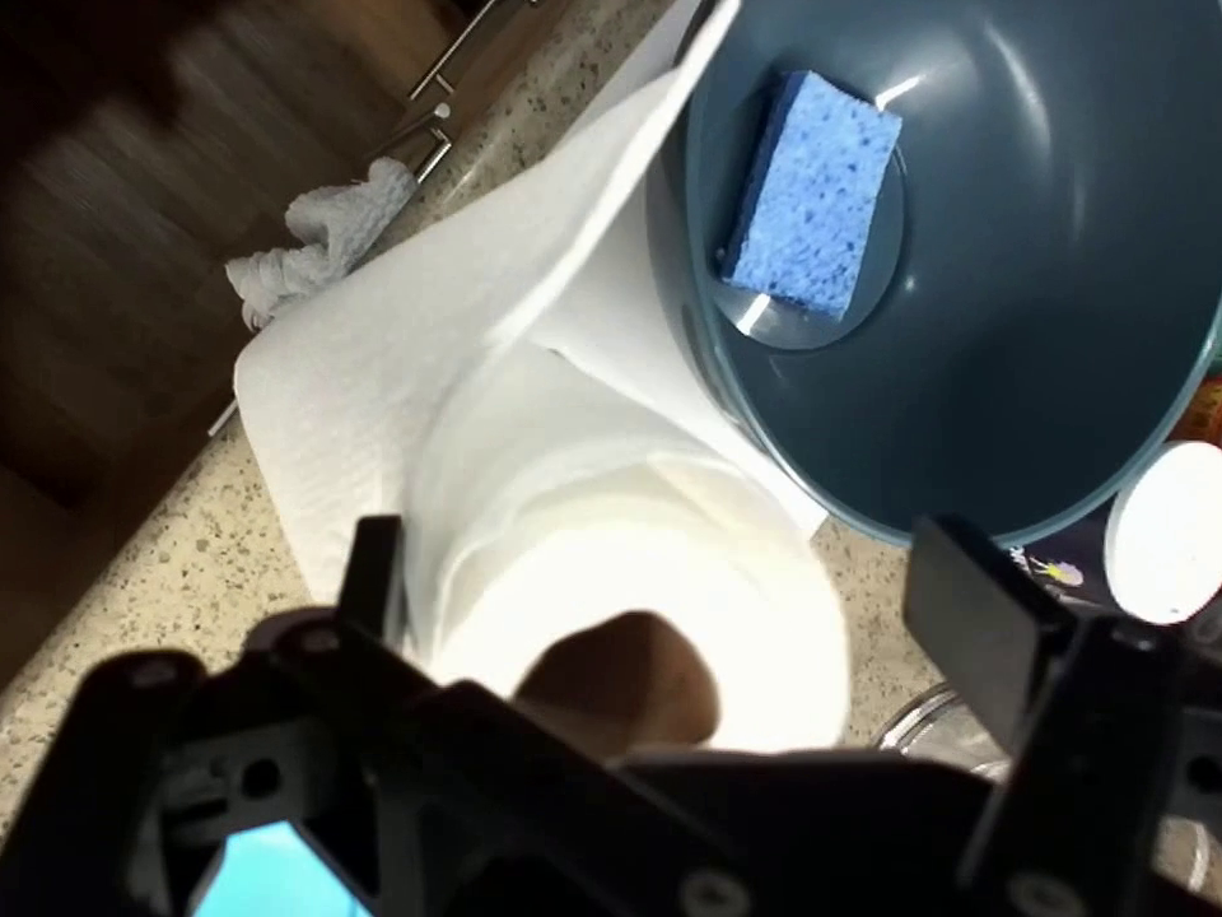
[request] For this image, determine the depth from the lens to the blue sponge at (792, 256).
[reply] approximately 456 mm
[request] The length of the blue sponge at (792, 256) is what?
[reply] approximately 102 mm
